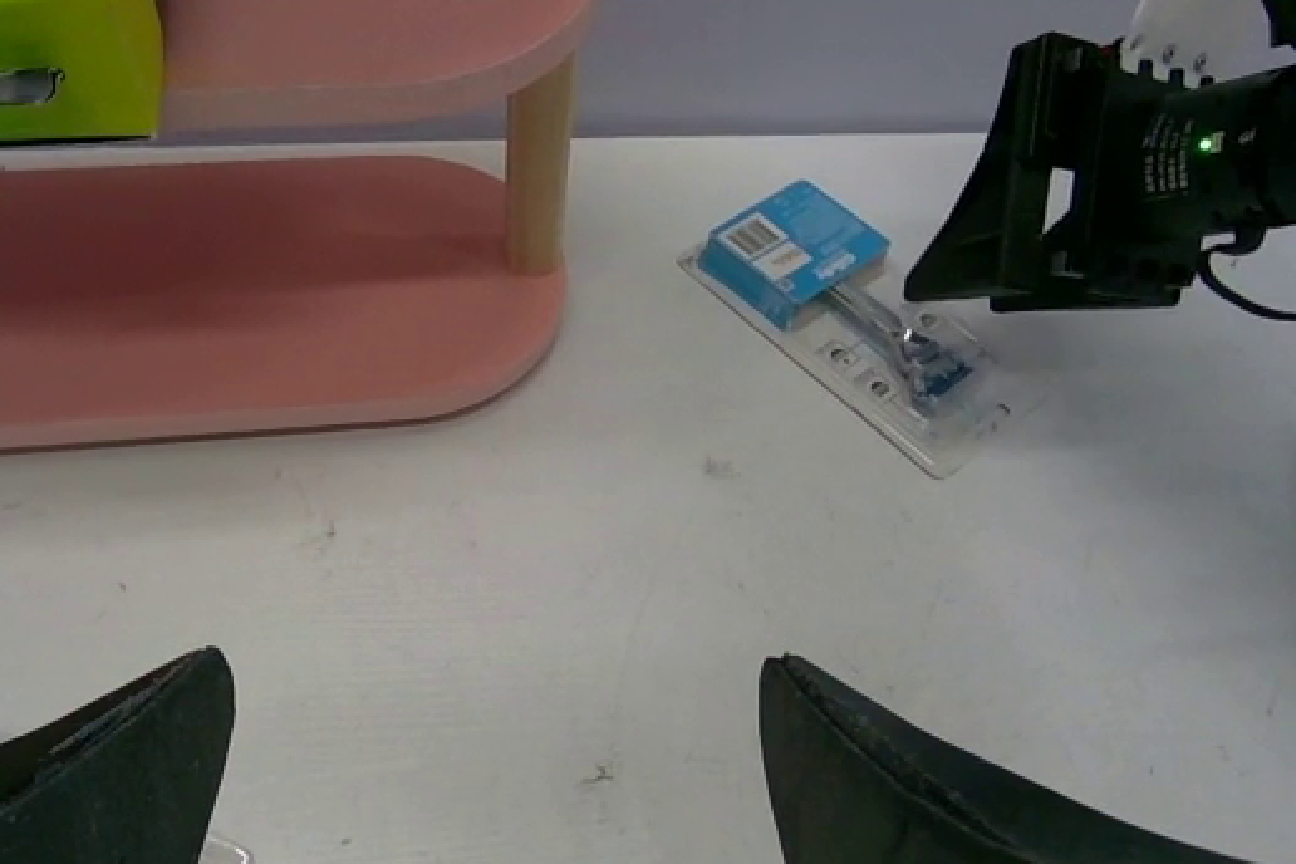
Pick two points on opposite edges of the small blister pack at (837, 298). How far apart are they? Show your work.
Real size ≈ 18.4 cm
Edge pixels: (739, 215), (994, 431)
Size in pixels = √((994 - 739)² + (431 - 215)²) = 334 px
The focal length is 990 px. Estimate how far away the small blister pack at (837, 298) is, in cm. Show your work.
Depth = focal length × real size / size in pixels = 990 × 18.4 / 334 = 54.5 cm
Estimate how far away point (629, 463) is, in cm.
49.7
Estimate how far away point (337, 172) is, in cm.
55.1
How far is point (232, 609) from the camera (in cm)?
44.5
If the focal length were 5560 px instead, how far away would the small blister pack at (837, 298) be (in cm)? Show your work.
Depth = focal length × real size / size in pixels = 5560 × 18.4 / 334 = 306.3 cm
